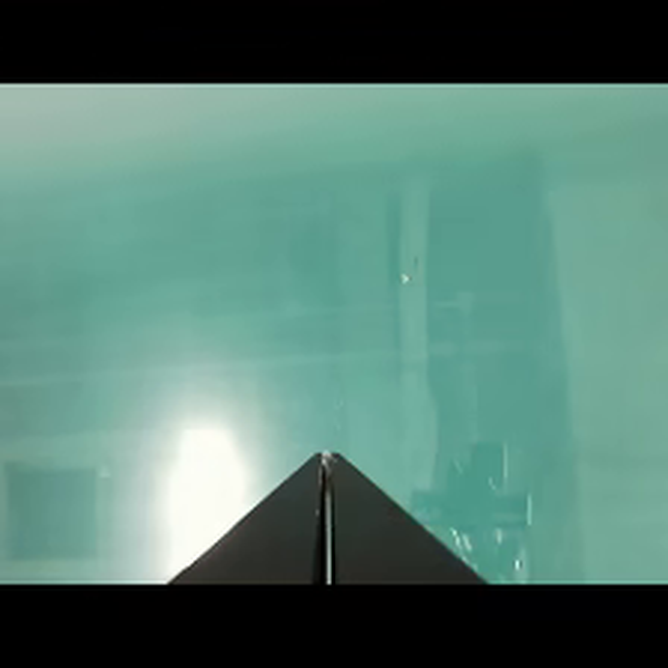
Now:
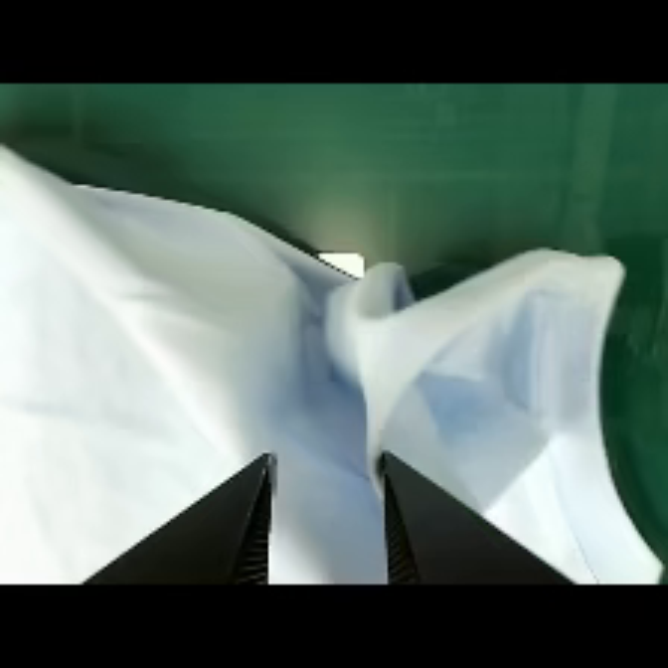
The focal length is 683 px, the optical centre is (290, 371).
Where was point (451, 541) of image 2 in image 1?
on the gripper
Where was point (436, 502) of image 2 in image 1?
on the gripper
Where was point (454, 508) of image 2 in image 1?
on the gripper
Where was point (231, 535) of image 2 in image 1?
on the gripper
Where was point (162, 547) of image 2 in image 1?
on the gripper
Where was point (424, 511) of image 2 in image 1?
on the gripper
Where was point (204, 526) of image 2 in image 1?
on the gripper
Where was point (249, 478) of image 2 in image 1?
on the gripper
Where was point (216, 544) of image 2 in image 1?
on the gripper
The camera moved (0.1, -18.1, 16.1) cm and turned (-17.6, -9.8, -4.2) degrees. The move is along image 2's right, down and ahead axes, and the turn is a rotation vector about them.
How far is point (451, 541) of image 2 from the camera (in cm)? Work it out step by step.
Same point in image 1: it moves with the camera, so can't triangulate
Depth by eye ≈ 12.0 cm
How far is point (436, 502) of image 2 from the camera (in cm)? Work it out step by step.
Same point in image 1: it moves with the camera, so can't triangulate
Depth by eye ≈ 13.7 cm
